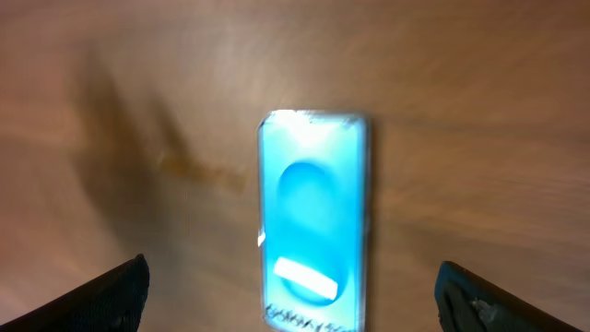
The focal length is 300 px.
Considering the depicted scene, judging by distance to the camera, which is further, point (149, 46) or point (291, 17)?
point (149, 46)

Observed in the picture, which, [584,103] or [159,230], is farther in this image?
[159,230]

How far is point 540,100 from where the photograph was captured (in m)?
0.131

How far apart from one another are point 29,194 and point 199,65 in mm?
314

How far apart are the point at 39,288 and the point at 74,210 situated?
16.0cm

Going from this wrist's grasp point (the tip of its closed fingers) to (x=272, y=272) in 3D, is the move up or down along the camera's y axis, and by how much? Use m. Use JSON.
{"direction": "down", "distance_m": 0.037}

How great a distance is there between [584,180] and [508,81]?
53 mm

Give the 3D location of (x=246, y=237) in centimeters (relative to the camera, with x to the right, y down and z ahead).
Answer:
(-3.3, 5.2, 21.6)

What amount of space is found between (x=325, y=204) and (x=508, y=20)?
4.87 inches

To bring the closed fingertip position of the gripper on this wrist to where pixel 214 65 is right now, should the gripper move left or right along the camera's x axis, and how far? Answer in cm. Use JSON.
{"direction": "left", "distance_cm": 5.5}

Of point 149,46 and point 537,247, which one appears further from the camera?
point 149,46

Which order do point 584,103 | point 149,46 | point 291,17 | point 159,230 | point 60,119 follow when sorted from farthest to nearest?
point 60,119
point 159,230
point 149,46
point 291,17
point 584,103

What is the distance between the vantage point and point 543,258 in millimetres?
138

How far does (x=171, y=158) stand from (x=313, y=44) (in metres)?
0.143

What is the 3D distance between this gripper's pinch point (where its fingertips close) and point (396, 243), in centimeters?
9.4

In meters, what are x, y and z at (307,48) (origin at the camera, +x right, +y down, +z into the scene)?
(0.009, -0.069, 0.177)

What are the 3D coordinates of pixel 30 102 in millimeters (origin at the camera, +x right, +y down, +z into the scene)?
(-294, -70, 333)

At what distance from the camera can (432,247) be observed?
0.522 ft

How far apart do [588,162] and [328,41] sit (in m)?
0.134

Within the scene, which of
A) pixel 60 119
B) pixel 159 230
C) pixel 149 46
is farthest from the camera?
pixel 60 119

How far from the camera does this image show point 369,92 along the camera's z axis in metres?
0.164

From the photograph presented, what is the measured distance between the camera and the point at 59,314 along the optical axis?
0.060 m

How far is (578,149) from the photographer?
12.7 cm

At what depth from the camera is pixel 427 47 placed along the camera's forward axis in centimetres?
14.8

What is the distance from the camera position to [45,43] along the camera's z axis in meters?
0.305

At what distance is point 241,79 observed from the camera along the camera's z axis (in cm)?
20.1

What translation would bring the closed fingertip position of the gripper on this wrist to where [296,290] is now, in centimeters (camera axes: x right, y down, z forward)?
(0.3, 4.6, 9.8)
